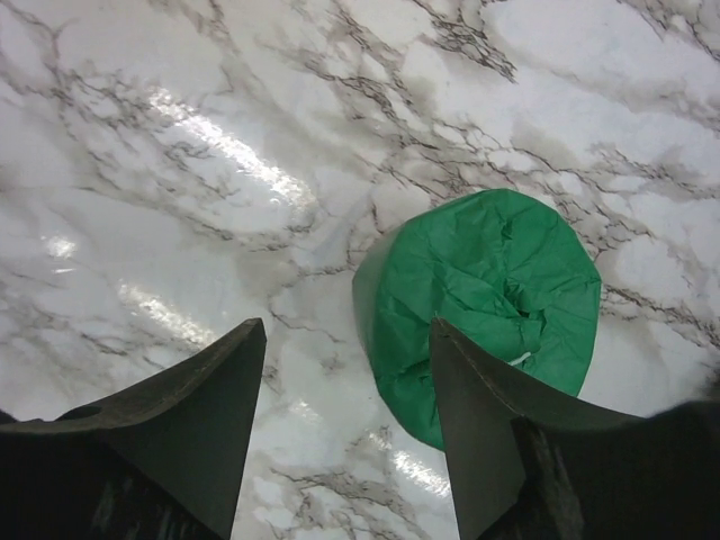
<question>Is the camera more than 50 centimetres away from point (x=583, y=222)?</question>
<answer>Nope.</answer>
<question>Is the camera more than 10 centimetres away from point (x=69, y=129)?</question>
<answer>Yep.</answer>
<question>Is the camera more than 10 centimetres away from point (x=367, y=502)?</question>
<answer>Yep.</answer>
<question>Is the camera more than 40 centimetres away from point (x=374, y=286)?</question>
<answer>Nope.</answer>
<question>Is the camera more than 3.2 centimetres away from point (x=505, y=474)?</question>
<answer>Yep.</answer>
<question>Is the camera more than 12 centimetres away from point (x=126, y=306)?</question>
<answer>Yep.</answer>
